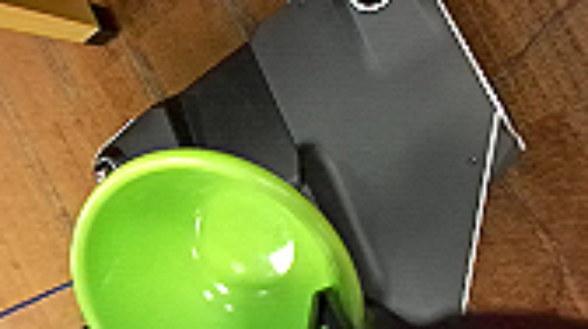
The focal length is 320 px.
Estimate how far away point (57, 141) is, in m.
1.052
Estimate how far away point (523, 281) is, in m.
0.648
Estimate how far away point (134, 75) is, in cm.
88.2
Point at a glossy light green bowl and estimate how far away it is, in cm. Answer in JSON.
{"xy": [208, 250], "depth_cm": 16.7}
